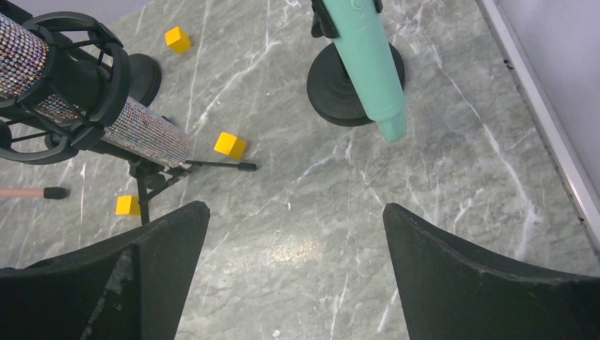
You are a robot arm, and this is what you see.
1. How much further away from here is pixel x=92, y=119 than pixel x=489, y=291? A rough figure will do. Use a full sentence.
Behind pixel x=489, y=291, at a greater camera distance, sits pixel x=92, y=119, by 11 cm.
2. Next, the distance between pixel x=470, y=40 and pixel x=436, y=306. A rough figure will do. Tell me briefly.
As the crow flies, pixel x=470, y=40 to pixel x=436, y=306 is 34 cm.
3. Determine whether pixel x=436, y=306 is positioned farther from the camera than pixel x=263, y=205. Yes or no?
no
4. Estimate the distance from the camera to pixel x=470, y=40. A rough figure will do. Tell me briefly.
The camera's distance to pixel x=470, y=40 comes out to 34 cm.
